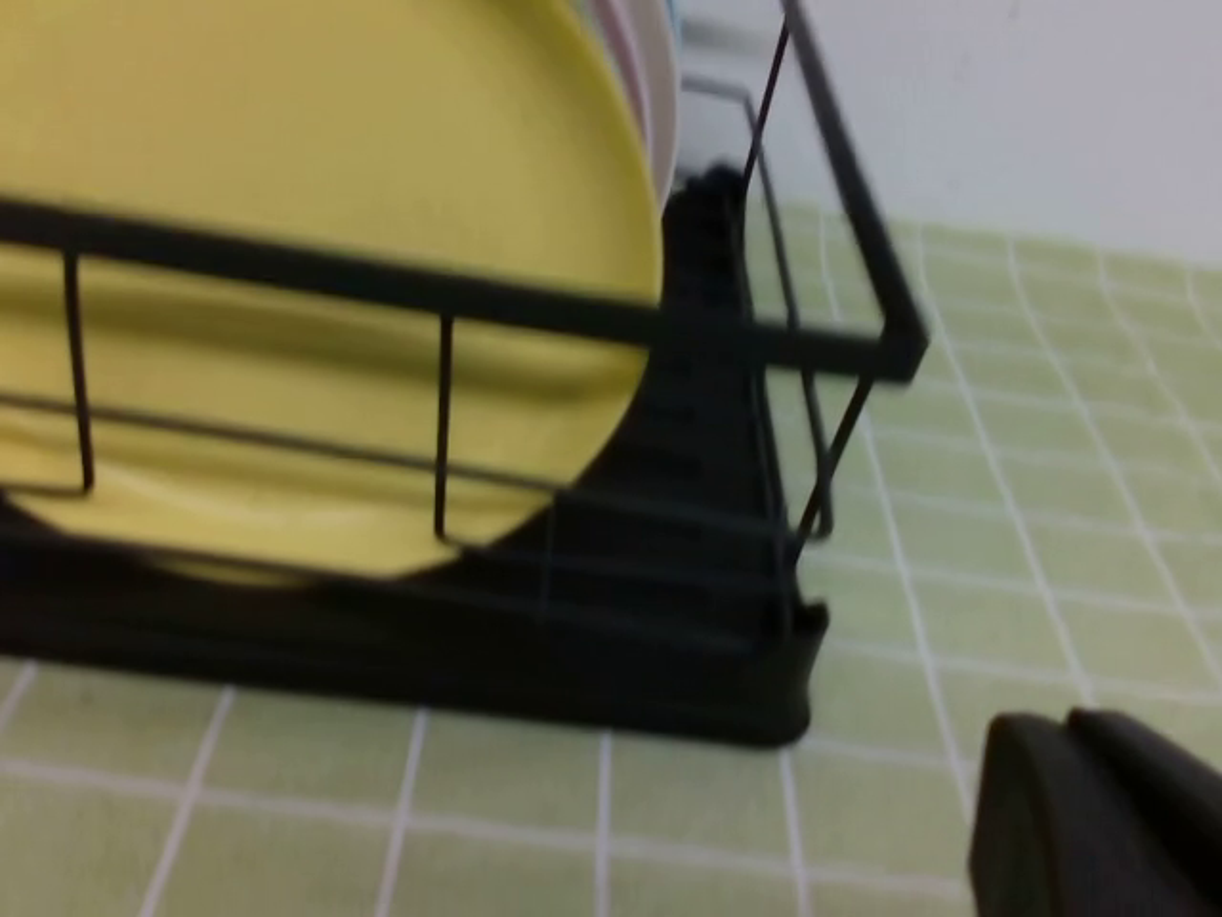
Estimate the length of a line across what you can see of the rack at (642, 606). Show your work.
Actual size ≈ 21.2 cm
Edges: (71, 372), (915, 372)
Apparent size = 915 - 71 = 844 px
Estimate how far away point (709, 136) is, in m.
0.574
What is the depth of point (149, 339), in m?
0.316
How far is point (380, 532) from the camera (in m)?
0.340
